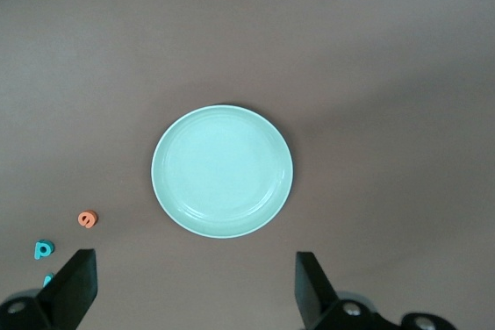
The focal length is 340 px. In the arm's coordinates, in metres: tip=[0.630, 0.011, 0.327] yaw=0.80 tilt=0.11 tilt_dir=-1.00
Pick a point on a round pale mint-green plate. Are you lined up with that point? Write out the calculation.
Round pale mint-green plate: pixel (222, 170)
Spot straight below the gripper: (217, 127)
Error right in the image ≈ 0.007 m
Error up in the image ≈ -0.066 m
Image right, in the arm's axes = (cos(yaw), sin(yaw)) = (cos(0.80), sin(0.80)) = (0.697, 0.717)
Image up, in the arm's axes = (-sin(yaw), cos(yaw)) = (-0.717, 0.697)
Move = error right * image right + error up * image up = 0.007 * (0.697, 0.717) + (-0.066) * (-0.717, 0.697) = (0.052, -0.041) m
Target = tip + move = (0.630, 0.011) + (0.052, -0.041) = (0.682, -0.030) m
Distance to move = sqrt(0.052^2 + (-0.041)^2) = 0.066 m
Lined up (within 0.02 m)? 0.066 >= 0.02, so no
